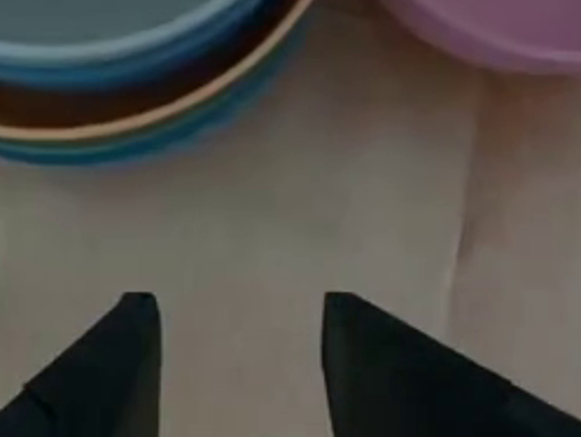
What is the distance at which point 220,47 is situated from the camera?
20.6 centimetres

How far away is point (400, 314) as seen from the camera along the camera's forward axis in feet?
0.97

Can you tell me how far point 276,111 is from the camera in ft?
0.99

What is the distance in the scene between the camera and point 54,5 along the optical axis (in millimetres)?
189

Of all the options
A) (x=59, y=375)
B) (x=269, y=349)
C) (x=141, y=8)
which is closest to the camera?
(x=59, y=375)

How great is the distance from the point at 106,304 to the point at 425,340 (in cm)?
21.3

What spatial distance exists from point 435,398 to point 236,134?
0.23 meters

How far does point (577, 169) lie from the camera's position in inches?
12.13

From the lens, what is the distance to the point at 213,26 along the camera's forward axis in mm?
194

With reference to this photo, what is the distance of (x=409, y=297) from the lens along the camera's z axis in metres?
0.30

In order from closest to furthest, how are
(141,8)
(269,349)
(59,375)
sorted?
(59,375), (141,8), (269,349)

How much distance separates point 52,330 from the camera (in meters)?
0.28

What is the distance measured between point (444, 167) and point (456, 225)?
2.3cm

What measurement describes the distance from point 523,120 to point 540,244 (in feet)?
0.16

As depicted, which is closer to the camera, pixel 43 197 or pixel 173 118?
pixel 173 118

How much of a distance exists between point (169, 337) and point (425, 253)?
10.3 cm

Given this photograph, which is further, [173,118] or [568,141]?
[568,141]

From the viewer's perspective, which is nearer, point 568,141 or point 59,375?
point 59,375

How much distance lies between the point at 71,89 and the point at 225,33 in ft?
0.15

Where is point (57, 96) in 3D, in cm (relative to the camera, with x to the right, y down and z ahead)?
(-6.5, -3.4, 20.3)

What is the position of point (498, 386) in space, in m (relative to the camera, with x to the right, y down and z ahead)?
(0.020, 0.017, 0.080)

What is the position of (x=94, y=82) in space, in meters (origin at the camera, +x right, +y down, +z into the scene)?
(-0.053, -0.036, 0.196)

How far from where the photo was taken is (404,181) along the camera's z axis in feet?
0.99
